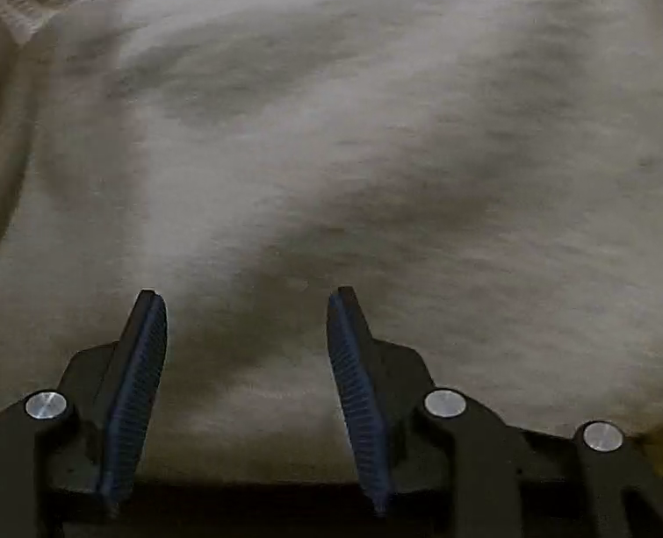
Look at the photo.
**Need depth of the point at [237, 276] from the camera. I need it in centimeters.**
About 14.2 cm

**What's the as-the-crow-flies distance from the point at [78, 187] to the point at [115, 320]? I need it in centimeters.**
About 5.4 cm

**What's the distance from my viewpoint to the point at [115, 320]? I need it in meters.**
About 0.151 m

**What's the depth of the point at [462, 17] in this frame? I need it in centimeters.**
About 14.6 cm

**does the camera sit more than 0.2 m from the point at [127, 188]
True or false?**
False

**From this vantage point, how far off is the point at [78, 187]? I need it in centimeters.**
About 17.1 cm

